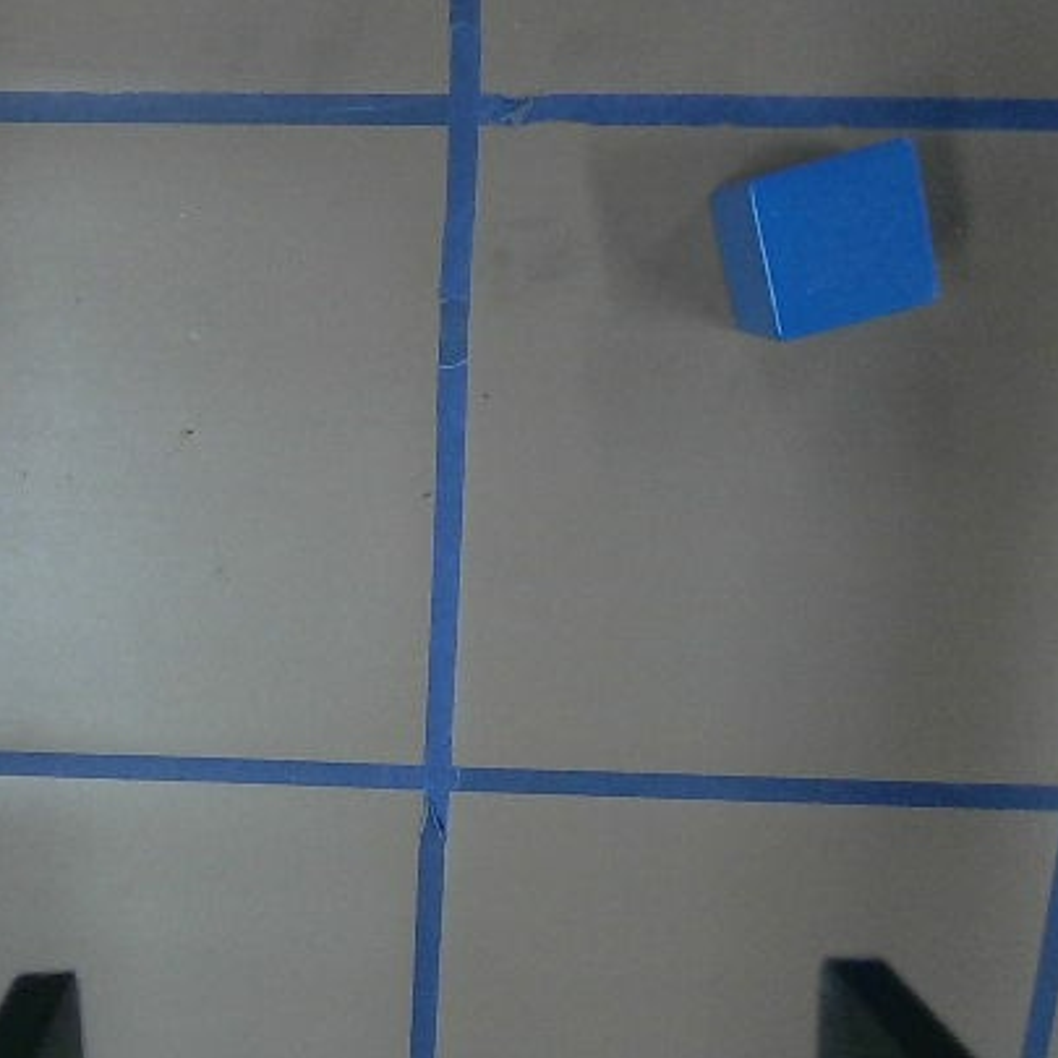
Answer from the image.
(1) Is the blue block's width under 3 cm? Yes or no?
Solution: No
